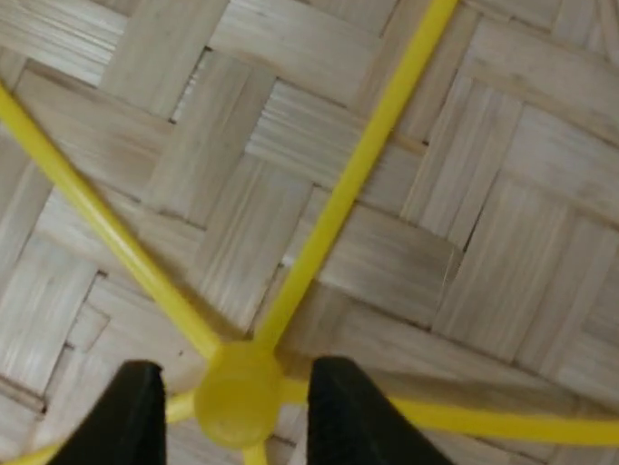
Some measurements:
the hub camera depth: 13.8 cm
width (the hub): 1.4 cm
